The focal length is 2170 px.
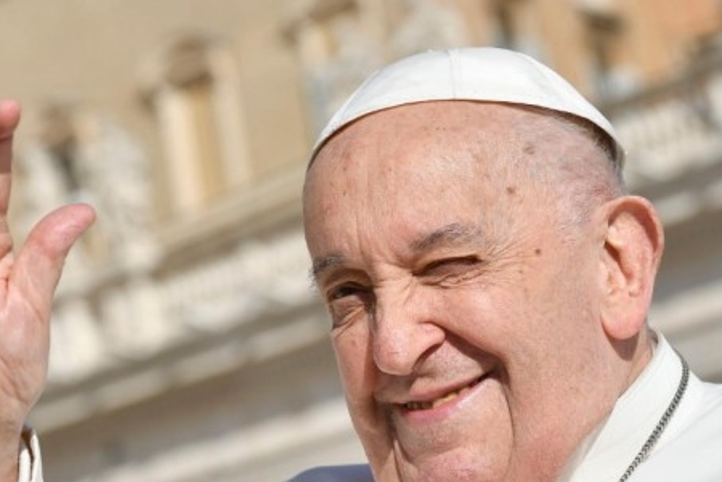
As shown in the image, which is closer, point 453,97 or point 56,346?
point 453,97

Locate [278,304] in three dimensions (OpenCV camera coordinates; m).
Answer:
(-0.64, 0.49, 16.72)

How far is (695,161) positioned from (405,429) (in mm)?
11931

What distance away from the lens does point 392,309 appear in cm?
285

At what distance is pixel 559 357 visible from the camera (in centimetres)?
289

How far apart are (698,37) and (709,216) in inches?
476

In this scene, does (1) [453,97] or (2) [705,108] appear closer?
(1) [453,97]

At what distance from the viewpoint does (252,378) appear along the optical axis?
17192 mm

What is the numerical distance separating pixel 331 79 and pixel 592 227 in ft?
46.3

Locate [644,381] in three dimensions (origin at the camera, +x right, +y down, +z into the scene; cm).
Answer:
(41, 20, 310)

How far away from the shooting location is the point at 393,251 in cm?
287

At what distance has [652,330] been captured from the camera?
10.6ft

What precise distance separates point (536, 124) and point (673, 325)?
1200cm

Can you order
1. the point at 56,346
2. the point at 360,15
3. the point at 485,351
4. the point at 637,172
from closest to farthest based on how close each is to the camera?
the point at 485,351
the point at 637,172
the point at 56,346
the point at 360,15

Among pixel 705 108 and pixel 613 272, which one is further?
pixel 705 108

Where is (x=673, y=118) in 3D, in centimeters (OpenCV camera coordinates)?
(221, -87, 1540)

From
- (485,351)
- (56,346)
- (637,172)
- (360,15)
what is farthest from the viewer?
(360,15)

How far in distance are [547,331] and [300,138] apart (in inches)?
806

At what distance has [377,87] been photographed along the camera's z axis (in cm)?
307

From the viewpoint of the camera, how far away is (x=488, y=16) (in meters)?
23.9

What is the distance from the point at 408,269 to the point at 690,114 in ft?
41.5

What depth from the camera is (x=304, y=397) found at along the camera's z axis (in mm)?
16837

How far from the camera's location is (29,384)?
2.80m
